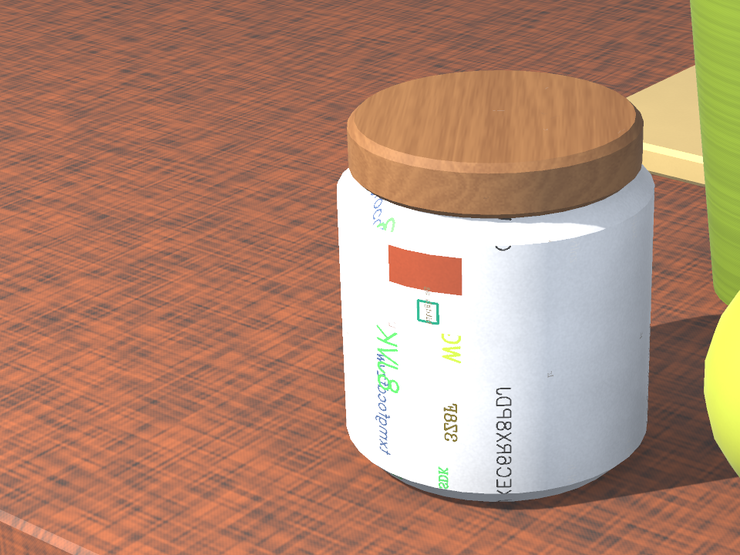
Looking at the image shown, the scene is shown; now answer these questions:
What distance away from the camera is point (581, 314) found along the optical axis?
0.486 meters

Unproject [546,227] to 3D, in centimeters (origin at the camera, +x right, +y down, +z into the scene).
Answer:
(4.4, -1.3, 47.5)

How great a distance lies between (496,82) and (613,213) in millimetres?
64

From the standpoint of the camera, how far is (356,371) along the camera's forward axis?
0.515m

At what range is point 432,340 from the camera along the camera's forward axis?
0.488 metres

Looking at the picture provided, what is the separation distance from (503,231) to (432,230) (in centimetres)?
1.8

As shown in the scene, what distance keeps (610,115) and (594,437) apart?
0.086m

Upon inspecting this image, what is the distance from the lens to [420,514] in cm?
50.5

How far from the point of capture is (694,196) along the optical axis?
27.78 inches

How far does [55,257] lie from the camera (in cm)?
67.3

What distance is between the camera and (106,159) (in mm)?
763

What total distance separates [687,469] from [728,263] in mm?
109

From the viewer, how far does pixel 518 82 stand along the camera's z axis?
527 mm

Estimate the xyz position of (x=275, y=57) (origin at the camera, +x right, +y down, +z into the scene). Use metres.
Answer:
(-0.044, -0.103, 0.881)

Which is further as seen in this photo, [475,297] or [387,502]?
[387,502]

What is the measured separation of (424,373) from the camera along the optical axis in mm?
493

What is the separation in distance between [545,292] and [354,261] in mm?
53

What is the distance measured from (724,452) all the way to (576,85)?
11.0 centimetres

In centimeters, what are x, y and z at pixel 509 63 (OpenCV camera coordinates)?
(6.4, -9.7, 86.1)
